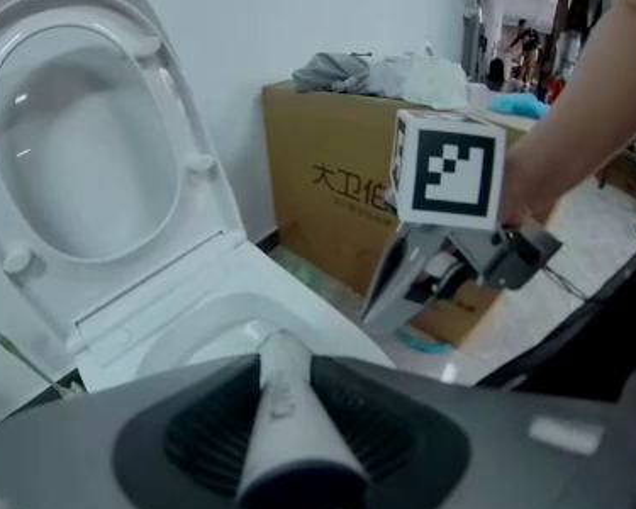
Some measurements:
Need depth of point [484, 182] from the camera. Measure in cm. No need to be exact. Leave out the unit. 14
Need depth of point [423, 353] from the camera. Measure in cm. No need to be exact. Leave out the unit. 78
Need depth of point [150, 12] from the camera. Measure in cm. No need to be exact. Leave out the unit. 22
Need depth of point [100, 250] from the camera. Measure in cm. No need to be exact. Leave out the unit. 33
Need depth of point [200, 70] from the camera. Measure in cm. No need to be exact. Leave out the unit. 52
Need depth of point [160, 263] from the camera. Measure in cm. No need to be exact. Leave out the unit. 38
